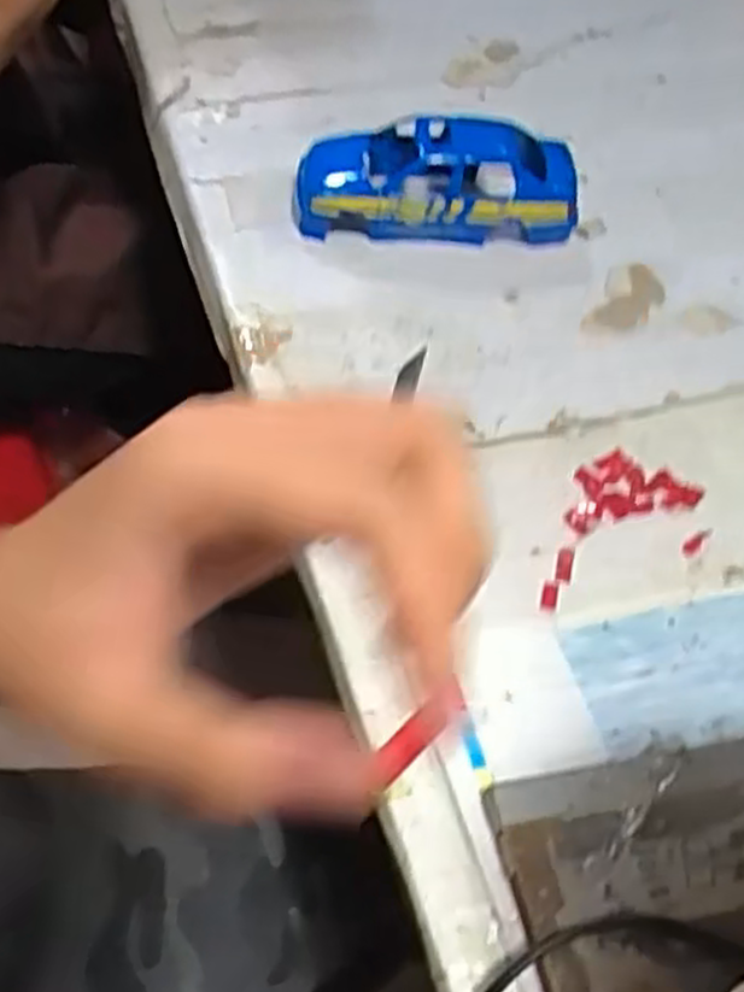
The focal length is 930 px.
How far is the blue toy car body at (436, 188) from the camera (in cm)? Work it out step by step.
Endpoints: (295, 181), (578, 181)
Physical size ≈ 13.3 cm
Size in pixels = 578 − 295 = 283 px
Distance from the camera = focal length × physical size / size in pixels = 930 × 13.3 / 283 = 43.7 cm
